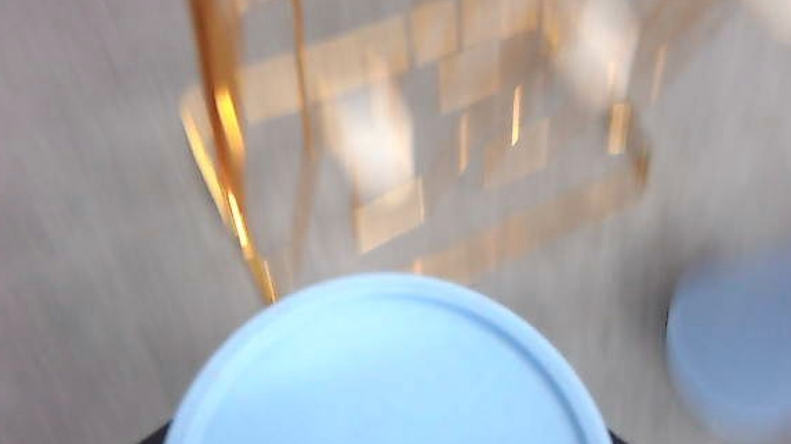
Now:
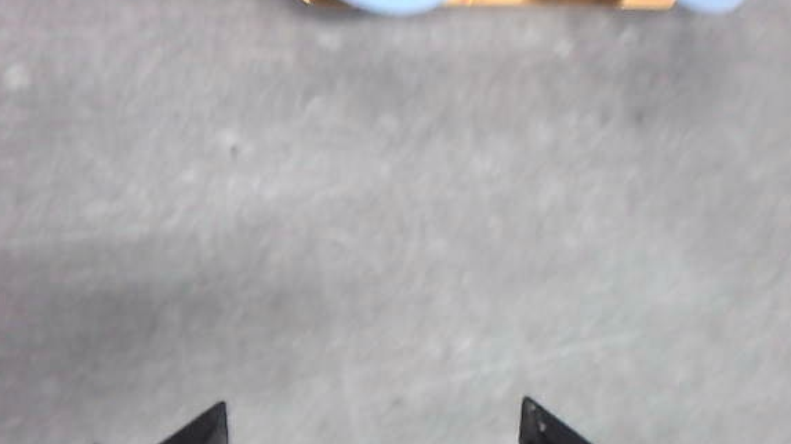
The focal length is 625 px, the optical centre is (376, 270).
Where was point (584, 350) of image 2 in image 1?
out of view
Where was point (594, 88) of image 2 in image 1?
[588, 316]
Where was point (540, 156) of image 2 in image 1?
hidden
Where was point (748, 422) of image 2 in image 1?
out of view
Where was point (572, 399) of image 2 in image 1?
out of view
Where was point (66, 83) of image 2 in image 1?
out of view
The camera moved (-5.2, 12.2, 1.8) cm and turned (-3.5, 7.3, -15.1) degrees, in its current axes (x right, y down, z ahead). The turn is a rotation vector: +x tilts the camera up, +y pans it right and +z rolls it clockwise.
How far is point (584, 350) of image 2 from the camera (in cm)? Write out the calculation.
Same point in image 1: out of view, so can't triangulate
Estimated depth ≈ 29.5 cm
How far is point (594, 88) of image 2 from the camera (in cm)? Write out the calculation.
Same point in image 1: (588, 316)
Lens distortion: small
Corrected for the turn = (588, 316) rotated by (3.5, -7.3, 15.1) degrees = (489, 319)
Disparity in y = 319 - 88 = 231 px
Pixels from centre = 319 - 270 = 49 px
Depth = (focal length * move down - pixels from centre * move ahead) / disparity = (625 * 12.2 - 49 * 1.8) / 231 = (7625 - 88.2) / 231 = 7536.8 / 231 = 32.6 cm
